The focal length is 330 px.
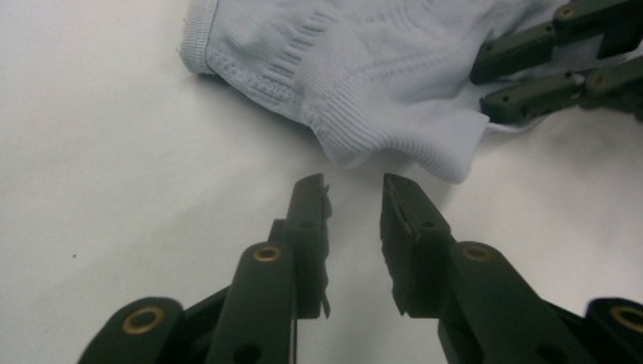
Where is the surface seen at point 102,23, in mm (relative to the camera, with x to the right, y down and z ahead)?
(-103, -74, 153)

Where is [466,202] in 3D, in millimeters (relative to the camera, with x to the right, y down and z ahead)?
(69, 10, 158)

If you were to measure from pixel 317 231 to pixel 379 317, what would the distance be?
0.222ft

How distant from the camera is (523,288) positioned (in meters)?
0.060

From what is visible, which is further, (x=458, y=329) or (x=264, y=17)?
(x=264, y=17)

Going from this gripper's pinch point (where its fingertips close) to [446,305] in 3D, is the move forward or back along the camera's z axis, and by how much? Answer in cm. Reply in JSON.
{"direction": "back", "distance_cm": 4.1}

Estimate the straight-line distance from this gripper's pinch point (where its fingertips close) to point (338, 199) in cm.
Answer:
3.0

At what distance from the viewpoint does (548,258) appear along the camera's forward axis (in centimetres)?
15.6

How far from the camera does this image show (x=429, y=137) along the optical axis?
0.126 metres

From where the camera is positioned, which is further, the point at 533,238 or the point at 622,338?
the point at 533,238

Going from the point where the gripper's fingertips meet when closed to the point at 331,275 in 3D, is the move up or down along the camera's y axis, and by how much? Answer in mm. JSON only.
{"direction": "down", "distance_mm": 29}

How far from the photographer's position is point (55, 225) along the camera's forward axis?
0.115 metres

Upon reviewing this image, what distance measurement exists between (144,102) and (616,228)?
0.799ft

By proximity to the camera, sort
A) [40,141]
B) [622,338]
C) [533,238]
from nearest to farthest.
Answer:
[622,338], [40,141], [533,238]

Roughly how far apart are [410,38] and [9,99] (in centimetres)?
16.8

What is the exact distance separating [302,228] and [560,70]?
0.604 ft

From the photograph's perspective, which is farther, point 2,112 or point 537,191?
point 537,191

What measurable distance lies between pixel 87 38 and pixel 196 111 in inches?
2.40

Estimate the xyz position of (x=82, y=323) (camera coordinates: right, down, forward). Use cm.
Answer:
(-7.7, 4.6, 10.5)

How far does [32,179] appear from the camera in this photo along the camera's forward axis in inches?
4.69

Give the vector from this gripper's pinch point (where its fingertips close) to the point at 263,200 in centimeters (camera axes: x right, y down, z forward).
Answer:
(-3.4, 0.0, 2.2)

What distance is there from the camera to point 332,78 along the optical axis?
0.115 meters

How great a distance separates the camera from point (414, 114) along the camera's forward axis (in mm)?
139

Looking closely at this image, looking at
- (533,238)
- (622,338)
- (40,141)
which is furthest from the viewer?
(533,238)

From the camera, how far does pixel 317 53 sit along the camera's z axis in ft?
0.405

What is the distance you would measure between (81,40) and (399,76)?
0.143 m

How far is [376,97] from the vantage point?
4.76 inches
